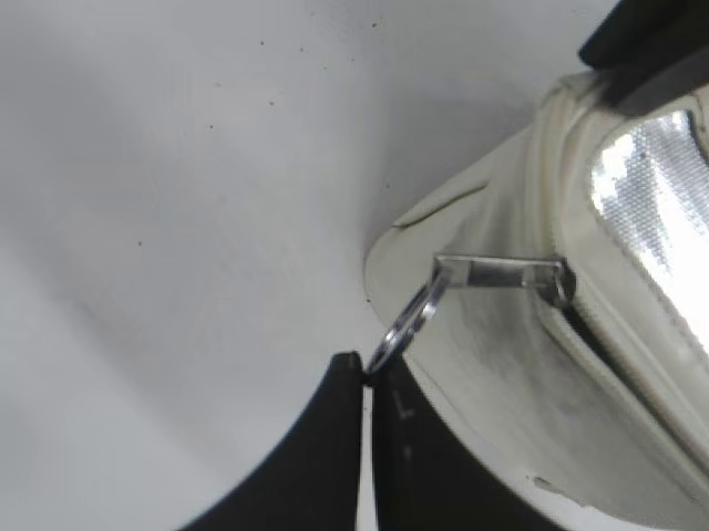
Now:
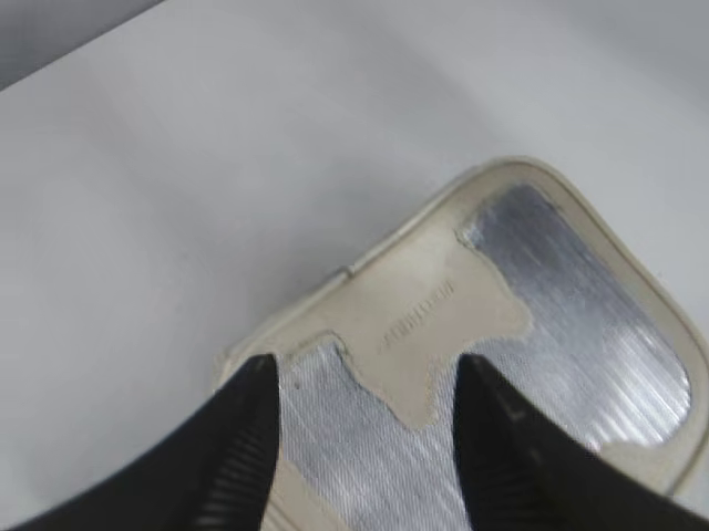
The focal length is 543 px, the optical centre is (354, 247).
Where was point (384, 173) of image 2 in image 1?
out of view
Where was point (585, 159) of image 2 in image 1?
out of view
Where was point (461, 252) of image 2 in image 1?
out of view
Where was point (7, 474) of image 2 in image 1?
[44, 287]
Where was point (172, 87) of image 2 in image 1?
out of view
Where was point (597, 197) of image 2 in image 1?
out of view
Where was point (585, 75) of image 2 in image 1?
out of view
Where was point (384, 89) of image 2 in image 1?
out of view
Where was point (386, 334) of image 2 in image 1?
out of view
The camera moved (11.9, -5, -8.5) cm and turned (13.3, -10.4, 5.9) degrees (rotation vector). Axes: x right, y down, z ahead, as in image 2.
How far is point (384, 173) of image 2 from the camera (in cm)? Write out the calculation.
Match in image 1: out of view, so can't triangulate
Depth by eye ≈ 40.8 cm
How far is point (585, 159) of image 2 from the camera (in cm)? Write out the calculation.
Match in image 1: out of view, so can't triangulate
Depth by eye ≈ 42.4 cm
